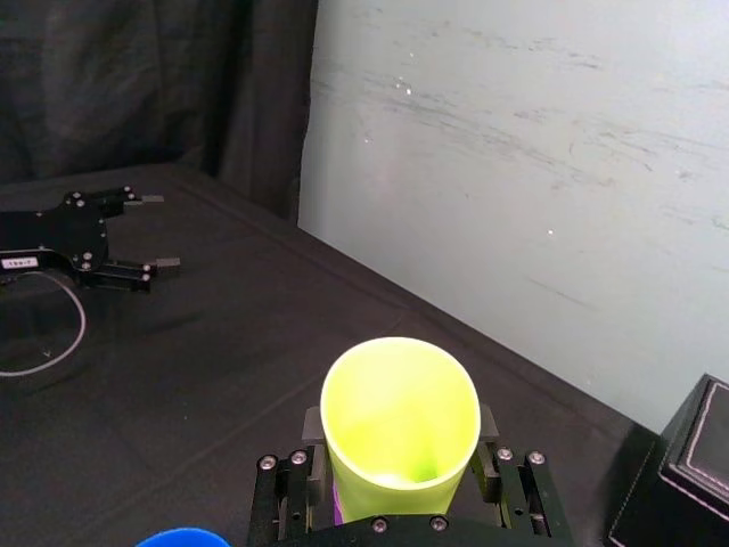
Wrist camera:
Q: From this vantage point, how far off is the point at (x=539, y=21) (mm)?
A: 603 millimeters.
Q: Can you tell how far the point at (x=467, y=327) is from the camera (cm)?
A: 51.6 centimeters.
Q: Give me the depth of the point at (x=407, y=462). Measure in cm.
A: 19.4 centimeters.
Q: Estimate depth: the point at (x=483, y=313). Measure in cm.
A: 81.2 centimeters.
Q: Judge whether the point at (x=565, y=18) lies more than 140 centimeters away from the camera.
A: No.
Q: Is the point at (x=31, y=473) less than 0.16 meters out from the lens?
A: No.
